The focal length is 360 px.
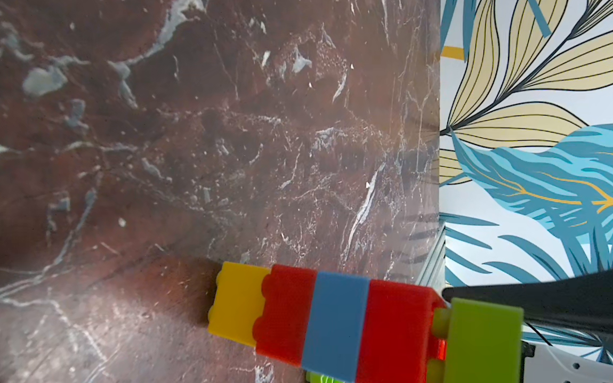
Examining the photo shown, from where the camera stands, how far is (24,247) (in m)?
0.097

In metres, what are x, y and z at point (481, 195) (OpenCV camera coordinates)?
(0.316, 0.012, 0.699)

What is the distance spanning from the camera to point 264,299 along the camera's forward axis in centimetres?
13.9

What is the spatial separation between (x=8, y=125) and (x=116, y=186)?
0.036 metres

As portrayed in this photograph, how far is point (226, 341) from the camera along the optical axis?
17.6 cm

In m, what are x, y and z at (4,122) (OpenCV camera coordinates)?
(-0.084, -0.018, 0.094)

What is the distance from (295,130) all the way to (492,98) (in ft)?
1.740

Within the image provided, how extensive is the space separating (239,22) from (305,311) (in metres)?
0.135

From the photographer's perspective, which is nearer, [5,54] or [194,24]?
[5,54]

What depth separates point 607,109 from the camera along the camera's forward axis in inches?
23.12

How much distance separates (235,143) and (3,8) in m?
0.101

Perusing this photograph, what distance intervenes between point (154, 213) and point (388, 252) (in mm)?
332

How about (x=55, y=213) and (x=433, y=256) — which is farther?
(x=433, y=256)

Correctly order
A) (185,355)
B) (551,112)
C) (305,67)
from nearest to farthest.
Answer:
(185,355) → (305,67) → (551,112)

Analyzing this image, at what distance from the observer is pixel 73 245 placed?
0.358 ft

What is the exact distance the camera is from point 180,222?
0.149 m

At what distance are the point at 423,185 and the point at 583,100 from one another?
264 mm

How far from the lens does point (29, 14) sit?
100 mm

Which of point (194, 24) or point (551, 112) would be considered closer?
point (194, 24)

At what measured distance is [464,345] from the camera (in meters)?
0.110

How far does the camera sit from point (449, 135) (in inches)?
27.24

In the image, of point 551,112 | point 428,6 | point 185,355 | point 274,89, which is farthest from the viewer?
point 551,112

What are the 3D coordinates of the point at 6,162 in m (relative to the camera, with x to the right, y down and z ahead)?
(-0.085, -0.008, 0.094)
